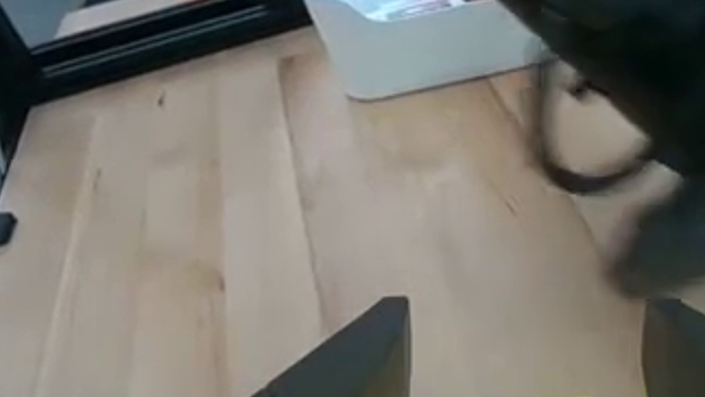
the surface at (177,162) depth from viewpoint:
48.4cm.
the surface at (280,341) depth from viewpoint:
34.0cm.
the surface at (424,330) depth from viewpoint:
32.0cm.
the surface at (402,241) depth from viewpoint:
37.0cm.
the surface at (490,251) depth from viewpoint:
34.6cm.
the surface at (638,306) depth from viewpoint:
29.6cm.
